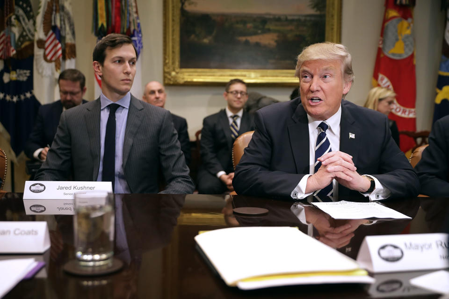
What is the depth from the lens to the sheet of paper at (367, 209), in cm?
141.2
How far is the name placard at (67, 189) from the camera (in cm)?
156.5
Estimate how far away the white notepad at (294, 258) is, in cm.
78.1
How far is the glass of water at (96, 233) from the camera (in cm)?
81.0
